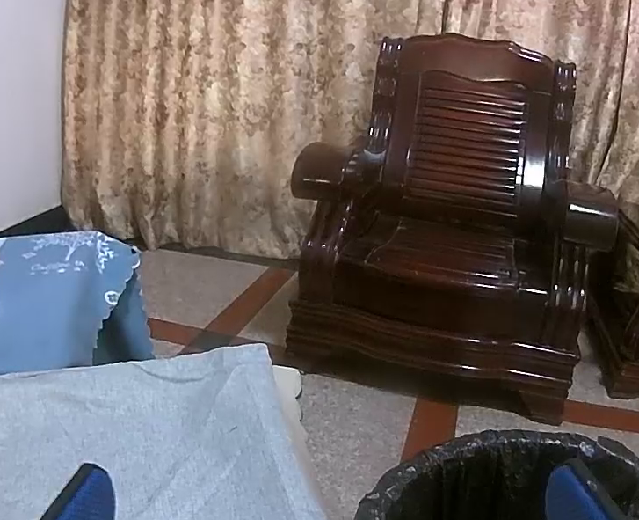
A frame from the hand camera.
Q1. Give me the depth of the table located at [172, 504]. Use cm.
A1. 41.6 centimeters.

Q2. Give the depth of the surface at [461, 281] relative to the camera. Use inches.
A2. 51.6 inches.

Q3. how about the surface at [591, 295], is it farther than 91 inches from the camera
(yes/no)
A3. No.

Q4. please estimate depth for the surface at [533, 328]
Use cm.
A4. 128.8 centimeters.

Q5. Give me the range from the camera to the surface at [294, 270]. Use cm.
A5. 224.8 centimeters.

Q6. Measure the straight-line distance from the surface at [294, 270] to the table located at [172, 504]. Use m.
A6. 1.840 meters.

